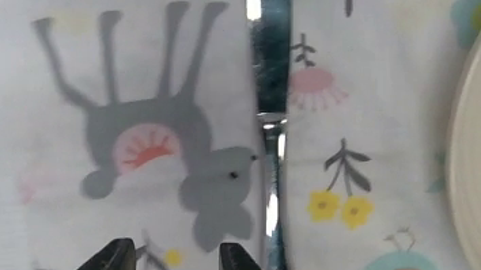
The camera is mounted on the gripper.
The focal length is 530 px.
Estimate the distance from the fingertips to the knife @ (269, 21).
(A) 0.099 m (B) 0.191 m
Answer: A
